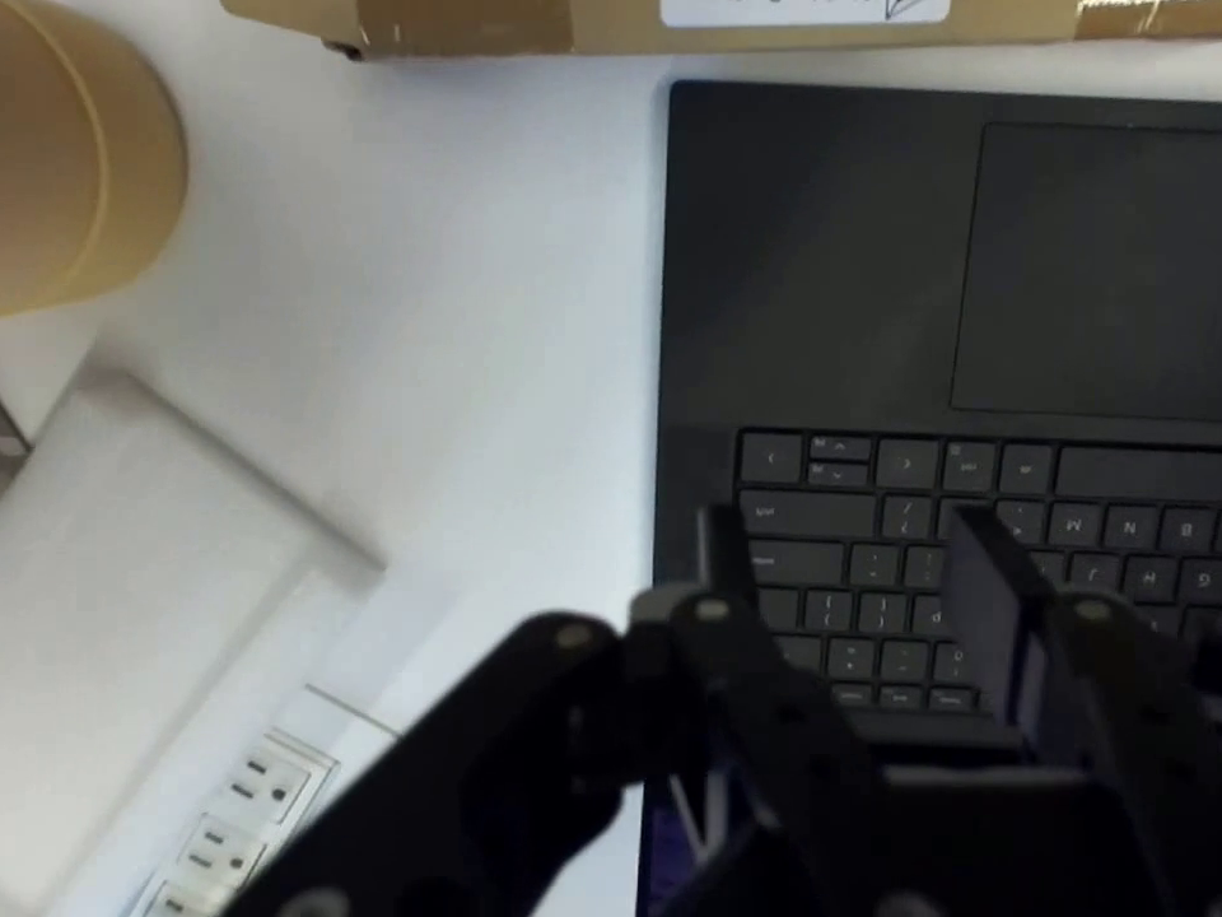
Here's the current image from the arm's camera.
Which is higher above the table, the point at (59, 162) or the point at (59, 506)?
It's the point at (59, 162).

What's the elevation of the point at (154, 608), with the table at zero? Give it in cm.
Its height is 1.9 centimetres.

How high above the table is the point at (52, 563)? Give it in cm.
Its height is 1.7 centimetres.

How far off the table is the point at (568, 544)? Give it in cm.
It's 0.0 centimetres up.

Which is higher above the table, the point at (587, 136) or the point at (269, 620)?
The point at (269, 620) is higher.

